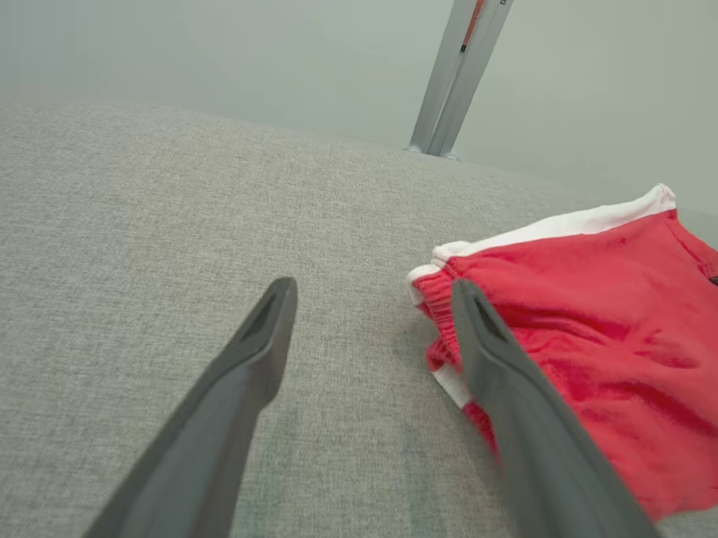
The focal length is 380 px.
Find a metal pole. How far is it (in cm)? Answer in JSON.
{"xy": [464, 73], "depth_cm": 57.8}
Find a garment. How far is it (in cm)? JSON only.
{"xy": [631, 355], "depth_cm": 15.4}
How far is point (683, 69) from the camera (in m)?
0.58
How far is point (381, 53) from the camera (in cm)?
55.5
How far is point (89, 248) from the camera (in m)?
0.18
